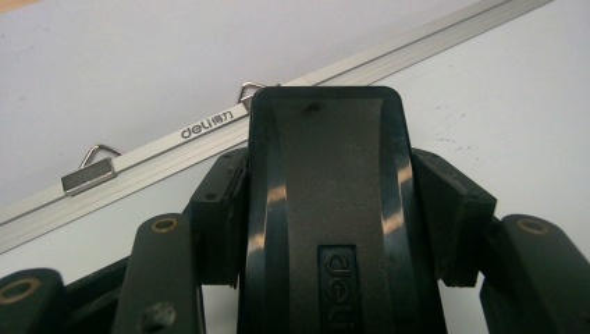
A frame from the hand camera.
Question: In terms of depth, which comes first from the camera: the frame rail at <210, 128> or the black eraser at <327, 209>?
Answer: the black eraser

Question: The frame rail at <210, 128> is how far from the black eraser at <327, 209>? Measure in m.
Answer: 0.066 meters

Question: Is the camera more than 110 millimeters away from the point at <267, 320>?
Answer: no

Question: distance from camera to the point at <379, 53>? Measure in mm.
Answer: 141 millimeters

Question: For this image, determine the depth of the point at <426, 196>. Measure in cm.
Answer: 8.1 centimeters

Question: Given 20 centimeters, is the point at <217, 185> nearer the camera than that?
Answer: yes

